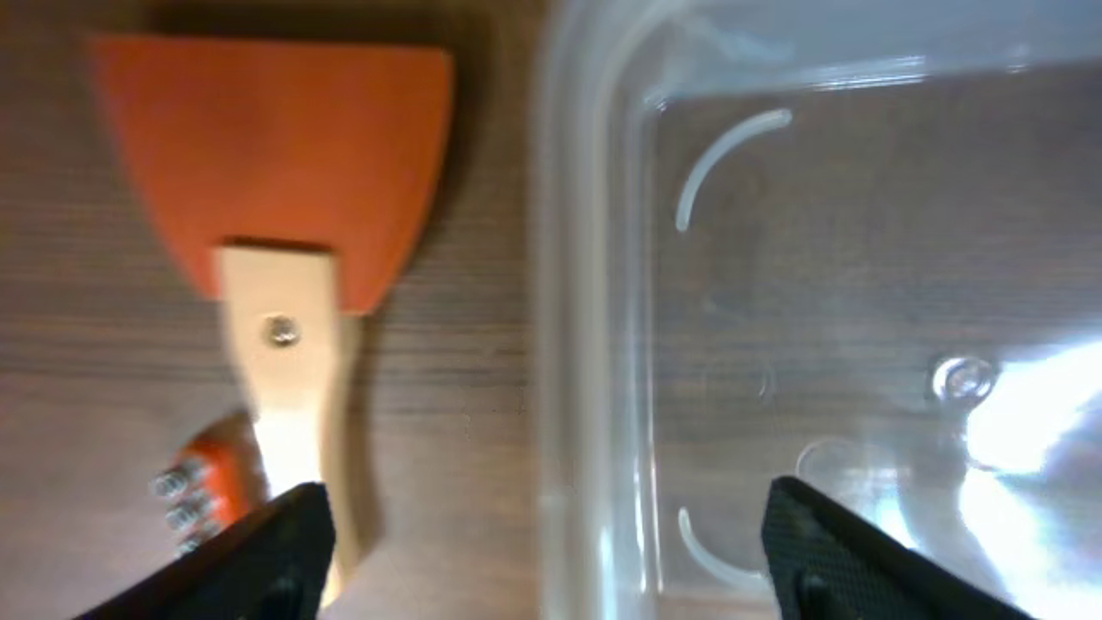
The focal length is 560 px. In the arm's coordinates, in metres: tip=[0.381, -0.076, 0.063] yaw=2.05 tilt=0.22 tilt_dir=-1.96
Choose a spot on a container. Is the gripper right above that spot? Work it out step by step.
Container: at (817, 212)
Going straight down, the gripper lands at: (586, 353)
Error right in the picture ≈ 0.060 m
Error up in the picture ≈ 0.043 m
Picture right, in the arm's axes = (cos(yaw), sin(yaw)) = (cos(2.05), sin(2.05)) = (-0.461, 0.887)
Picture up, in the arm's axes = (-sin(yaw), cos(yaw)) = (-0.887, -0.461)
Move = error right × picture right + error up × picture up = 0.060 × (-0.461, 0.887) + 0.043 × (-0.887, -0.461) = (-0.066, 0.033) m
Goal = tip + move = (0.381, -0.076) + (-0.066, 0.033) = (0.315, -0.043) m
Distance to move = √((-0.066)² + 0.033²) = 0.074 m
Lined up (within 0.02 m)? 0.074 ≥ 0.02, so no
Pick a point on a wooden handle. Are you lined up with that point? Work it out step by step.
Wooden handle: at (288, 334)
Going straight down, the gripper lands at: (586, 353)
Error right in the picture ≈ -0.086 m
Error up in the picture ≈ 0.006 m
Picture right, in the arm's axes = (cos(yaw), sin(yaw)) = (cos(2.05), sin(2.05)) = (-0.461, 0.887)
Picture up, in the arm's axes = (-sin(yaw), cos(yaw)) = (-0.887, -0.461)
Move = error right × picture right + error up × picture up = -0.086 × (-0.461, 0.887) + 0.006 × (-0.887, -0.461) = (0.034, -0.079) m
Goal = tip + move = (0.381, -0.076) + (0.034, -0.079) = (0.415, -0.155) m
Distance to move = √(0.034² + (-0.079)²) = 0.086 m
Lined up (within 0.02 m)? 0.086 ≥ 0.02, so no
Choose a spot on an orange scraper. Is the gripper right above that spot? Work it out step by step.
Orange scraper: at (281, 136)
Going straight down, the gripper lands at: (586, 353)
Error right in the picture ≈ -0.081 m
Error up in the picture ≈ 0.061 m
Picture right, in the arm's axes = (cos(yaw), sin(yaw)) = (cos(2.05), sin(2.05)) = (-0.461, 0.887)
Picture up, in the arm's axes = (-sin(yaw), cos(yaw)) = (-0.887, -0.461)
Move = error right × picture right + error up × picture up = -0.081 × (-0.461, 0.887) + 0.061 × (-0.887, -0.461) = (-0.017, -0.100) m
Goal = tip + move = (0.381, -0.076) + (-0.017, -0.100) = (0.364, -0.176) m
Distance to move = √((-0.017)² + (-0.100)²) = 0.101 m
Lined up (within 0.02 m)? 0.101 ≥ 0.02, so no
